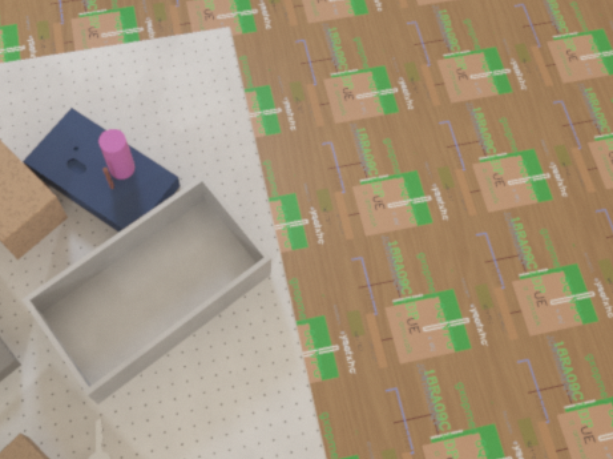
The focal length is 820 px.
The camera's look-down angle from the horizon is 69 degrees.
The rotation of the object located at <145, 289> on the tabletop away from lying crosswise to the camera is 39 degrees.
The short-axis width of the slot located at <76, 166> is 13 millimeters.
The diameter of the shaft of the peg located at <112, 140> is 27 millimeters.
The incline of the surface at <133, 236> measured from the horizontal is 89 degrees.
